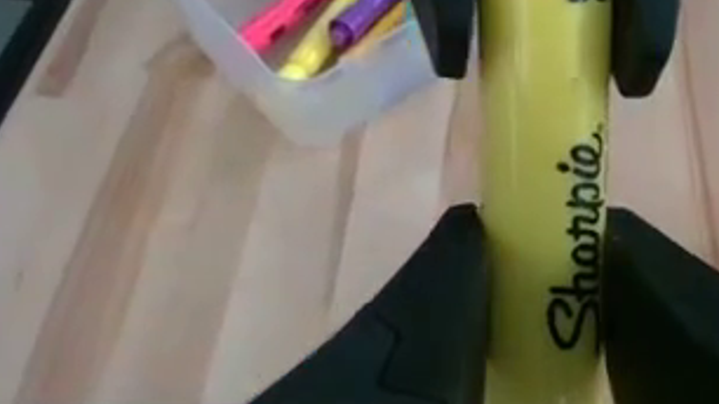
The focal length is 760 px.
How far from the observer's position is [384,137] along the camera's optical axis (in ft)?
1.362

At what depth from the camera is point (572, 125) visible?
9.0 centimetres

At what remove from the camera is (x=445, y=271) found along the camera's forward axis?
0.084 metres

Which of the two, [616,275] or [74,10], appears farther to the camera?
[74,10]

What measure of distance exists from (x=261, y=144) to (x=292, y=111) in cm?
4.0

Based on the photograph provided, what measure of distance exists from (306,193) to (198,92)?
91 millimetres

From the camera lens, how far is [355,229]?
38.6 cm

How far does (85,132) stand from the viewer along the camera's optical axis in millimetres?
422

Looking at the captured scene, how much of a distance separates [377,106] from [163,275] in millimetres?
134

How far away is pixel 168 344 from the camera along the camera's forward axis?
35.9 centimetres

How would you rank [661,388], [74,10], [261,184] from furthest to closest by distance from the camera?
[74,10] → [261,184] → [661,388]

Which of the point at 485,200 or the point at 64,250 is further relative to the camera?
the point at 64,250

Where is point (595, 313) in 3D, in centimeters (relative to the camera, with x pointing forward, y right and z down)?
(9.7, 3.0, 1.4)

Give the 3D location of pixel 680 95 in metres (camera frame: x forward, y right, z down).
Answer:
(0.426, 0.189, -0.062)

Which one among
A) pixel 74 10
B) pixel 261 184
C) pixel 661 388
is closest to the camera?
pixel 661 388

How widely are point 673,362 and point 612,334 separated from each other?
0.021 m

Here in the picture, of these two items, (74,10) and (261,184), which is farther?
(74,10)

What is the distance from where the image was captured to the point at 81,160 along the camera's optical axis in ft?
1.353

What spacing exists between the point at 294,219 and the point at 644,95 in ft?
1.019

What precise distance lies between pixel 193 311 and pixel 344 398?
1.035 feet

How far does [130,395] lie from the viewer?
347 mm

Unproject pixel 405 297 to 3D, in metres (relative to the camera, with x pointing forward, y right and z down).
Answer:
(0.078, 0.005, 0.009)

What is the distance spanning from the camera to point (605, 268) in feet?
0.308
